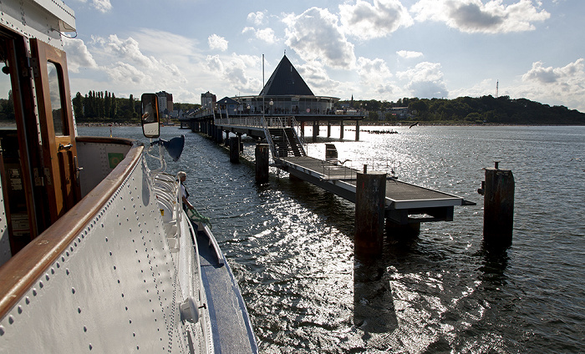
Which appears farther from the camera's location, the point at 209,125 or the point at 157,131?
the point at 209,125

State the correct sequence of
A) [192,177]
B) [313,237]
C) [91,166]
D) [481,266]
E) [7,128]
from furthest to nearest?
1. [192,177]
2. [313,237]
3. [481,266]
4. [91,166]
5. [7,128]

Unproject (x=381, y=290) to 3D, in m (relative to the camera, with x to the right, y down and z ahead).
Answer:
(2.16, 2.77, 8.96)

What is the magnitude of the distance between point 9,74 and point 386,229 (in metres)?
11.6

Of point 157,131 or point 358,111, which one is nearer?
point 157,131

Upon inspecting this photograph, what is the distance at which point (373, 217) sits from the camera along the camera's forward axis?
1049 cm

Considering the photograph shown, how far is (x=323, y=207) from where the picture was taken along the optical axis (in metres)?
16.7

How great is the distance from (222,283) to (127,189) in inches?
203

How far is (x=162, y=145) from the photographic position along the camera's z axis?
17.4 feet

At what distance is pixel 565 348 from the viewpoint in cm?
711

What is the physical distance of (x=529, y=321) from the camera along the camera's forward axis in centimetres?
792

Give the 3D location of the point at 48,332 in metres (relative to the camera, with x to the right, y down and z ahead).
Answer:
(-0.78, 0.50, 1.18)

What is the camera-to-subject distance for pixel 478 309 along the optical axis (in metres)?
8.30

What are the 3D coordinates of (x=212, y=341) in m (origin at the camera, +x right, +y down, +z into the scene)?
(-1.08, 2.24, 5.00)

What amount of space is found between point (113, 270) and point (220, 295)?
5217 mm

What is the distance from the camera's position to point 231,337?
220 inches

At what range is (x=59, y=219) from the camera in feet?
5.06

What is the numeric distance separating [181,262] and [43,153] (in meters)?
2.04

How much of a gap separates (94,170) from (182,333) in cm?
311

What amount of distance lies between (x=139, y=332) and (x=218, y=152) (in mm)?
42789

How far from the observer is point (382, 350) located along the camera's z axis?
22.5 ft

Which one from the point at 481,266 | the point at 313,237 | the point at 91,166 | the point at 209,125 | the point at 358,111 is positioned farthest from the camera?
the point at 209,125
